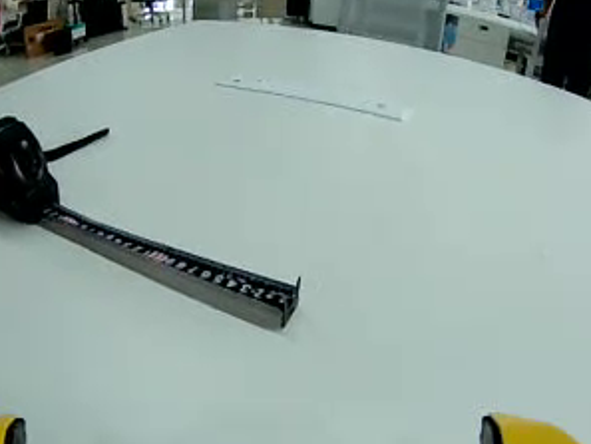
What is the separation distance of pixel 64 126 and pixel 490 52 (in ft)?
9.860

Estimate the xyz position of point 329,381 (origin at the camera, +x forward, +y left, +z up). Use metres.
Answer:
(0.227, -0.020, -0.090)

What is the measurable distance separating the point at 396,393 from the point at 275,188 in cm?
22.5

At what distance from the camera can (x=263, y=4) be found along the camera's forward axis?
5385 mm

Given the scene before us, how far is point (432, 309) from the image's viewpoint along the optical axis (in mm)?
279

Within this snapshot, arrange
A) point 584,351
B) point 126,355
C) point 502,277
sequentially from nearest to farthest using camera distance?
point 126,355 < point 584,351 < point 502,277

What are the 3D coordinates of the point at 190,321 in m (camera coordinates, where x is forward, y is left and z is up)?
(0.253, 0.066, -0.063)

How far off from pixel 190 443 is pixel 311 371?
0.264 ft

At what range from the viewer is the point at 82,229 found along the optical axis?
0.305m

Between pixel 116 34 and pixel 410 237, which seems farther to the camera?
pixel 116 34

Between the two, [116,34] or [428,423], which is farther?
[116,34]

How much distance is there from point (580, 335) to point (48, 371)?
1.207ft

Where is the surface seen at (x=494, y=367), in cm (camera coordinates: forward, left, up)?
(23.8, -12.9, -9.2)

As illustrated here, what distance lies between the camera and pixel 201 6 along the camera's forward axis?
4982 mm

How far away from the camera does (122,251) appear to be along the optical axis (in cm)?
28.8

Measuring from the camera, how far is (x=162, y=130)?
0.484 metres

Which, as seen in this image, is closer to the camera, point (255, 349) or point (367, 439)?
point (367, 439)

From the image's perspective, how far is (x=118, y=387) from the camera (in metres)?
0.208

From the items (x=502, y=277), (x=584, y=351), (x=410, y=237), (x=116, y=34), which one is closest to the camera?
(x=584, y=351)

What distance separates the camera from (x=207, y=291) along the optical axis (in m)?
0.267

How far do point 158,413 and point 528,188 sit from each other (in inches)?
17.52

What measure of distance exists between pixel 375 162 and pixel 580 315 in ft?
0.871

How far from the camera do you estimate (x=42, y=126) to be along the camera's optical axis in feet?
1.609
